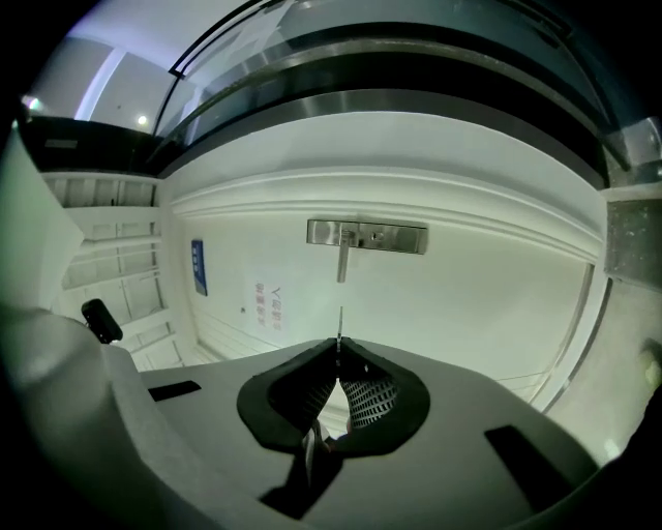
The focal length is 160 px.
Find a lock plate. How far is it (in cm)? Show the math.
Position in the image: (367, 237)
Edge pixels: (306, 232), (428, 240)
Size in pixels = √((428 - 306)² + (240 - 232)²) = 122 px
Actual size ≈ 33.2 cm
Distance from the camera = focal length × actual size / size in pixels = 160 × 33.2 / 122 = 43.5 cm
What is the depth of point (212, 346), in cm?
73.7
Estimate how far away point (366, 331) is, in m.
0.44
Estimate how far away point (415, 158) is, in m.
0.31
